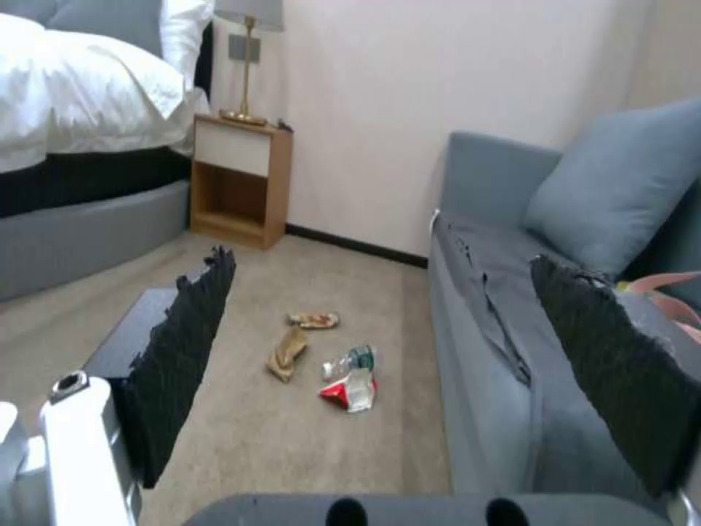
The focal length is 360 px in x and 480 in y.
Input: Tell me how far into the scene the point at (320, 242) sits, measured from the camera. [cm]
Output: 204.9
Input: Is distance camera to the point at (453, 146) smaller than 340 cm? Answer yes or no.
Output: Yes
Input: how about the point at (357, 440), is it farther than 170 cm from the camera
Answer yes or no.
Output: No
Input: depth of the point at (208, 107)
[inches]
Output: 76.0
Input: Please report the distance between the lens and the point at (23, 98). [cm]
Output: 90.9
